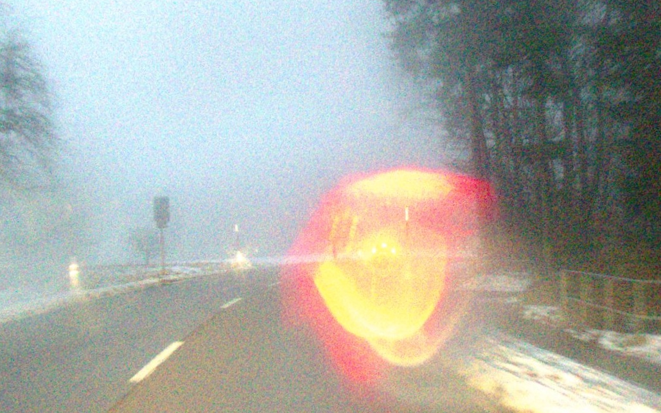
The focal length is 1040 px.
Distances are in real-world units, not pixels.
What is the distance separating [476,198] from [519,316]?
18661 millimetres

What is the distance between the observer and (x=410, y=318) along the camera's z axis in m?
19.5

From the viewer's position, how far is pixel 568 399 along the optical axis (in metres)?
9.49

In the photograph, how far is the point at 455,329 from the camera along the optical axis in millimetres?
16127

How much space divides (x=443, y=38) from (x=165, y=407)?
2991cm

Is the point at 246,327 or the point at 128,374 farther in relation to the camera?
the point at 246,327

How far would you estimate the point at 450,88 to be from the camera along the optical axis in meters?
39.6

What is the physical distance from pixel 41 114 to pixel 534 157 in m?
18.3

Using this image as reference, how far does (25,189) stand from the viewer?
128ft

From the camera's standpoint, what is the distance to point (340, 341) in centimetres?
1608

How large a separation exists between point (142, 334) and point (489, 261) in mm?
25173

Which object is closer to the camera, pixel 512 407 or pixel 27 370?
pixel 512 407

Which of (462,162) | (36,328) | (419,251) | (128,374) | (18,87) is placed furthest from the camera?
(462,162)

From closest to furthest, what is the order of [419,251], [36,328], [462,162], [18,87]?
1. [36,328]
2. [419,251]
3. [18,87]
4. [462,162]

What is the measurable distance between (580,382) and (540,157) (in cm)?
2783

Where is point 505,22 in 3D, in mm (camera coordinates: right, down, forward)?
(6324, -6328, 38134)

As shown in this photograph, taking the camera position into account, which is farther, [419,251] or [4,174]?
[4,174]

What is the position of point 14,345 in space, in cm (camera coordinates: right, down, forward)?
(-463, 194, 1494)

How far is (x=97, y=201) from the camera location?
27.2 metres

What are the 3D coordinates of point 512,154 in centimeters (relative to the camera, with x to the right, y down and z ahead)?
(662, -180, 3826)

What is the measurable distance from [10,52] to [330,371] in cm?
3295

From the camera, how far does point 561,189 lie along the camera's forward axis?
38.5 m

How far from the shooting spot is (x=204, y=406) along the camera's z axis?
9506 millimetres
